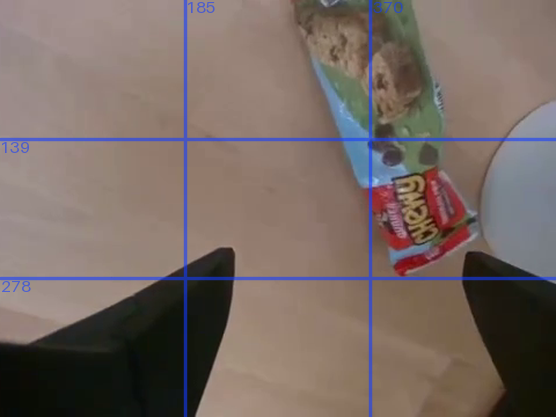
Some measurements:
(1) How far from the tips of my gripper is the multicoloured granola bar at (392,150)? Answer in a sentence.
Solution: The fingertips are 5.1 cm from the multicoloured granola bar at (392,150).
